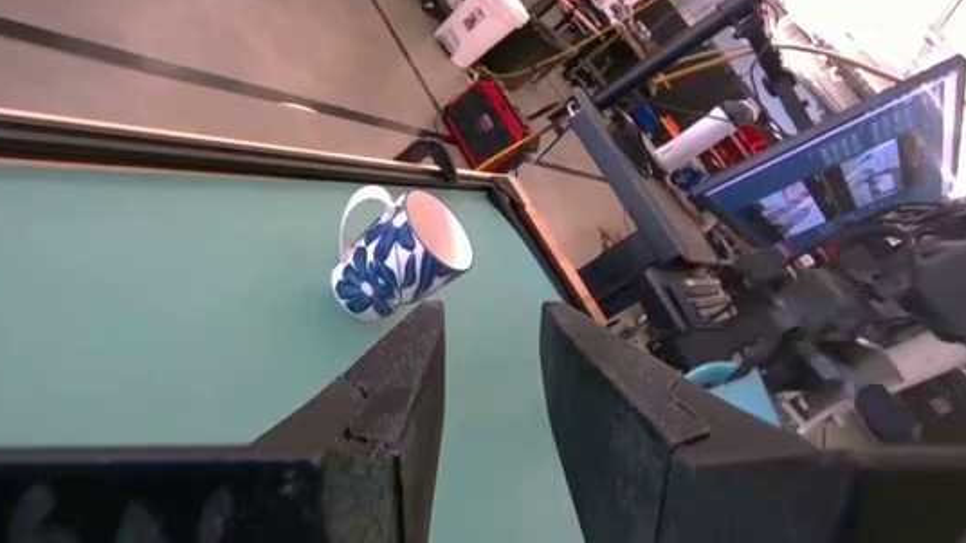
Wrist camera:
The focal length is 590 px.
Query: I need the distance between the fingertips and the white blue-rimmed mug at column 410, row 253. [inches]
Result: 14.1in away.
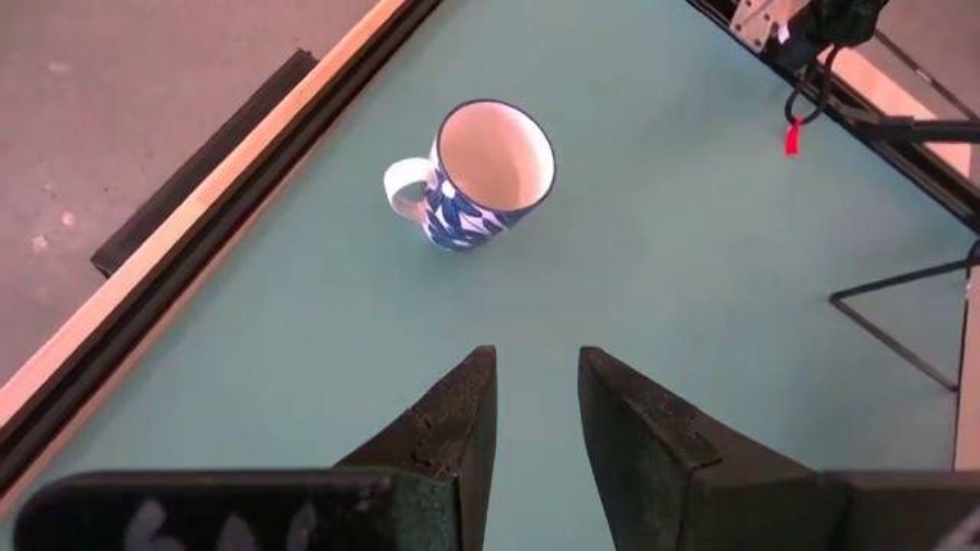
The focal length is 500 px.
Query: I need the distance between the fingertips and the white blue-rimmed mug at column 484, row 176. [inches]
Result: 9.2in away.
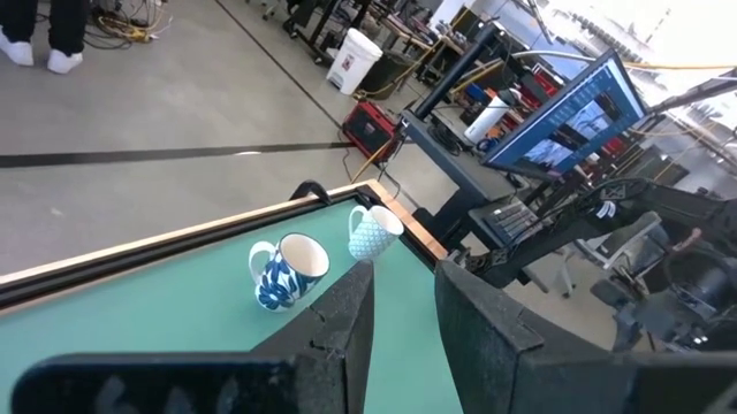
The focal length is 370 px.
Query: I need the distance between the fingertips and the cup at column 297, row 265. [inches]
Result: 17.4in away.
